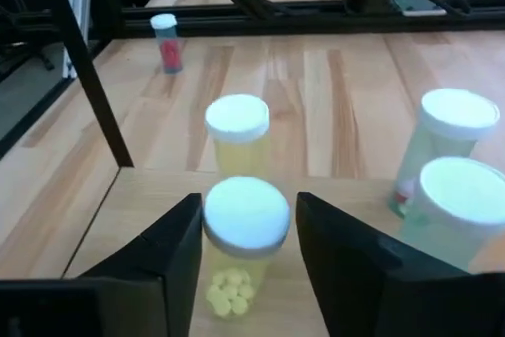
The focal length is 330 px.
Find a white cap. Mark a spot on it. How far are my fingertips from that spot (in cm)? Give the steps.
Where the fingertips would meet: pixel (256, 209), depth ≈ 10.9 cm
White cap: pixel (246, 210), depth ≈ 10.1 cm
Forward = object depth − fingertip depth = 10.1 − 10.9 = -0.8 cm
Right of the fingertips ≈ -0.4 cm
Down from the fingertips ≈ -0.1 cm
Distance = √(forward² + right² + down²) = √((-0.8)² + (-0.4)² + (-0.1)²) = 0.9 cm
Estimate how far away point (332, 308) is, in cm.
8.1
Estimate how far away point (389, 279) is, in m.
0.058
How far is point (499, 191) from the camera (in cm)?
9.4
